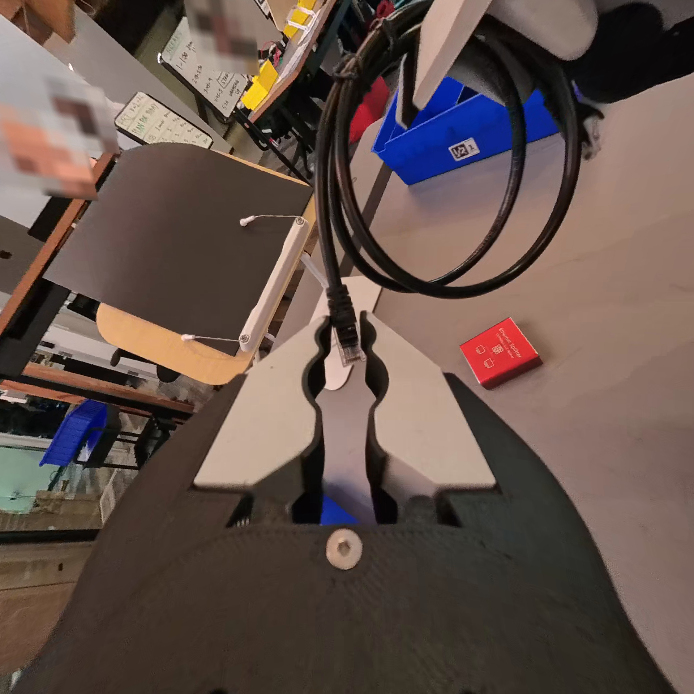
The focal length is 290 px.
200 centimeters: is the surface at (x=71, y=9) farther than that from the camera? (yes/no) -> Yes.
